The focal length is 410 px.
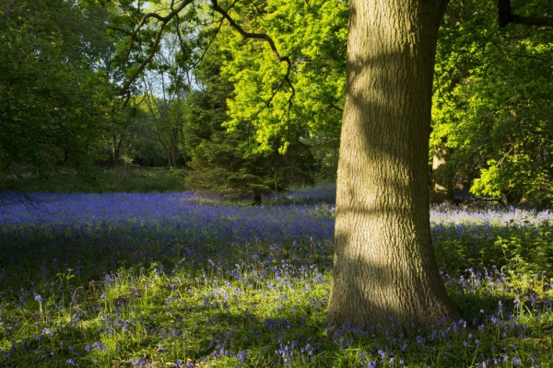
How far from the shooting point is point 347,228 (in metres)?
4.10

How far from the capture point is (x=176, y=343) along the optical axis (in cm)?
403

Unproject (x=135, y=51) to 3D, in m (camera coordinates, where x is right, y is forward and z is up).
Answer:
(-2.70, 7.92, 2.56)

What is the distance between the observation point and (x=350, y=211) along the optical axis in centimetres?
409

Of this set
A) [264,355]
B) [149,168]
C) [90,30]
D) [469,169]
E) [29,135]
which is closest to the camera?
[264,355]

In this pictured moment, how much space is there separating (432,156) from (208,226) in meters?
12.2

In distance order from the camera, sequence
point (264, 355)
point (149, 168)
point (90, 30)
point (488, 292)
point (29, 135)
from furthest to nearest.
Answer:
point (149, 168) > point (90, 30) > point (29, 135) > point (488, 292) > point (264, 355)

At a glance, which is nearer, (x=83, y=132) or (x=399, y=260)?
(x=399, y=260)

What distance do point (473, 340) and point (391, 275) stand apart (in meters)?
0.94

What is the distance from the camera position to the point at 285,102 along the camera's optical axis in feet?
42.8

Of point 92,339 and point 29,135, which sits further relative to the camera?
point 29,135

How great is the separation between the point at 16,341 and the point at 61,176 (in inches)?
178

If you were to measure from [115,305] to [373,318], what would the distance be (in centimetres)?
334

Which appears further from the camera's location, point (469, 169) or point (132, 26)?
point (469, 169)

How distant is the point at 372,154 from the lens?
13.0 feet

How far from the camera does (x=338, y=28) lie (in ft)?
36.4

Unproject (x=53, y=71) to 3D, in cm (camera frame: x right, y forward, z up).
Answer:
(-391, 725, 199)

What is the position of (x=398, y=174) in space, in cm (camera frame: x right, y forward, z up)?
(117, 394, 9)

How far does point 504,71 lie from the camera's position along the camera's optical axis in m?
9.18

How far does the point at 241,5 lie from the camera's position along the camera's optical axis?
884 centimetres

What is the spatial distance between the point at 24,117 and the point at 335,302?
563cm

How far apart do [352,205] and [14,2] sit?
11591 mm

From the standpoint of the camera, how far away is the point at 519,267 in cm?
605
